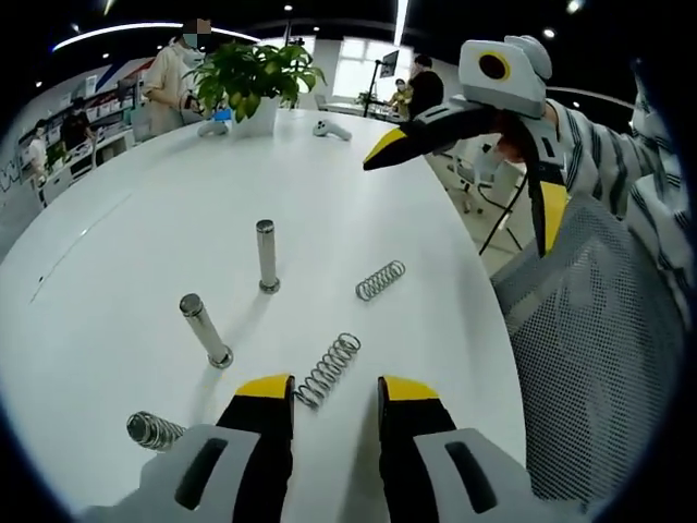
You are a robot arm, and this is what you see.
the loose spring near x=330, y=368 / the bare pin near x=204, y=327 distance:
0.080 metres
camera-to-loose spring distance:
0.137 metres
the loose spring est. width:
0.017 metres
